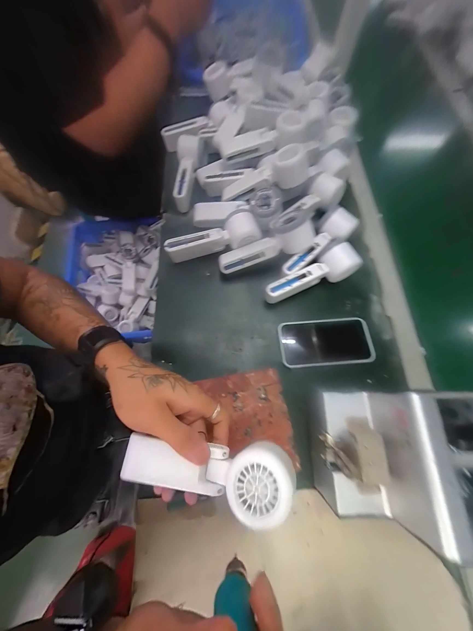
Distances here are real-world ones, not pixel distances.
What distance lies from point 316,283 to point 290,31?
851mm

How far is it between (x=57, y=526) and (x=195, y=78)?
91.8 cm

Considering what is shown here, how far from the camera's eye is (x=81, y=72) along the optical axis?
304 millimetres

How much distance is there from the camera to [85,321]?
0.911ft

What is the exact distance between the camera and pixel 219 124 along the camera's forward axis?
453 millimetres

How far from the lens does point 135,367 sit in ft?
0.77

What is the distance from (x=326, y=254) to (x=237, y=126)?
0.32 meters

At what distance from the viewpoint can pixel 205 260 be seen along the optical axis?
1.372 feet

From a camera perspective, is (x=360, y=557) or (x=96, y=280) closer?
(x=360, y=557)

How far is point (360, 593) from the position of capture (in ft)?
0.90

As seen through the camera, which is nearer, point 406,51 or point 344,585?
point 344,585

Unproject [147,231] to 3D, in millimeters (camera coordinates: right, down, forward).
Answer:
(-318, -298, 781)

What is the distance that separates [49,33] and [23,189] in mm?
1124

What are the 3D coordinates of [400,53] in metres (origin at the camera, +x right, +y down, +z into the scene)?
(0.529, -0.844, 0.708)

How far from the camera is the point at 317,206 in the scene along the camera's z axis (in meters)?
0.42

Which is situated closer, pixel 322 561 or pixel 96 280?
pixel 322 561

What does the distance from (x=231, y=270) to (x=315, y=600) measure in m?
0.46

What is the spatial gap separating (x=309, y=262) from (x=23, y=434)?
0.45 meters

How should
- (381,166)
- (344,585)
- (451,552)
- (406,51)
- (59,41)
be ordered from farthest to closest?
(381,166) → (406,51) → (344,585) → (59,41) → (451,552)

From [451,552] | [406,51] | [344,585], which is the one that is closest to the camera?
[451,552]

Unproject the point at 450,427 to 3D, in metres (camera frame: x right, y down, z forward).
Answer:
(0.246, 0.129, 0.253)

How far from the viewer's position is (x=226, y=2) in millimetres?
485

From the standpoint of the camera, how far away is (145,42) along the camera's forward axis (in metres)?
0.34
